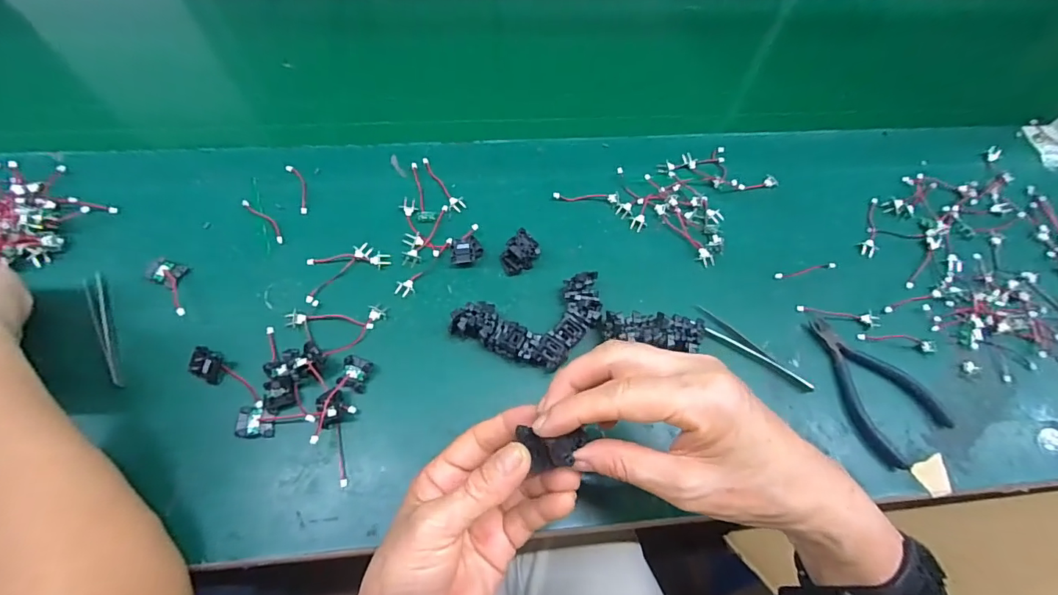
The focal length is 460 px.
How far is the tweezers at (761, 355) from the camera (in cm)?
36.8
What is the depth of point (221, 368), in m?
0.33
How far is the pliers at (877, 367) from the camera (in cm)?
35.8
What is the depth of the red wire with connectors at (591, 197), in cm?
42.3
